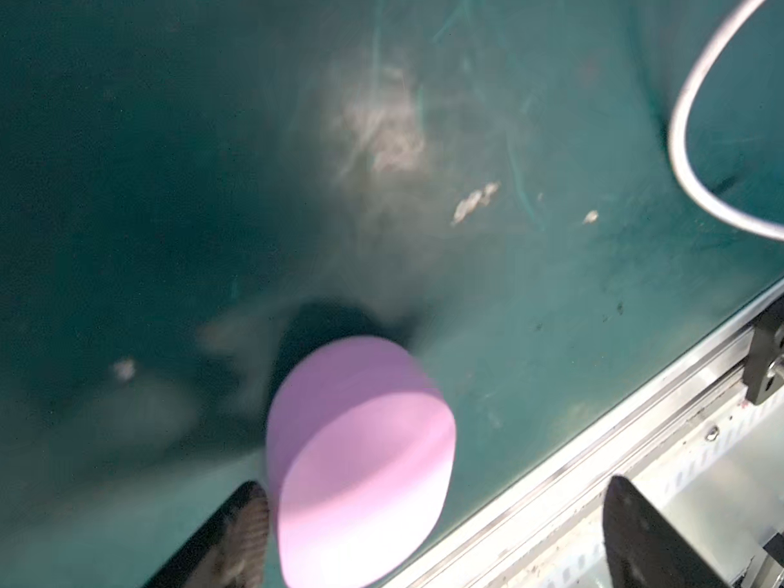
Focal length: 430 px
What is the current distance between the fingertips and the purple headset case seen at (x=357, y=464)? Reply in plain English. -> Straight-line range from the fingertips to the purple headset case: 2.0 centimetres.
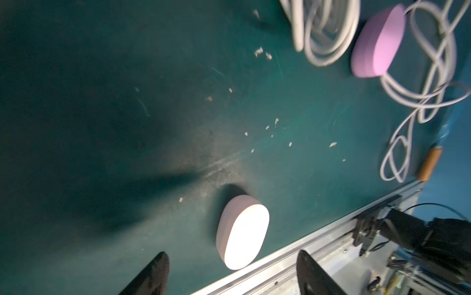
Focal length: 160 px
What is the current distance between the fingertips and the lilac headset case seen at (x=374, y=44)? Reply in plain English. -> Straight-line range from the fingertips to the lilac headset case: 21.8 centimetres.
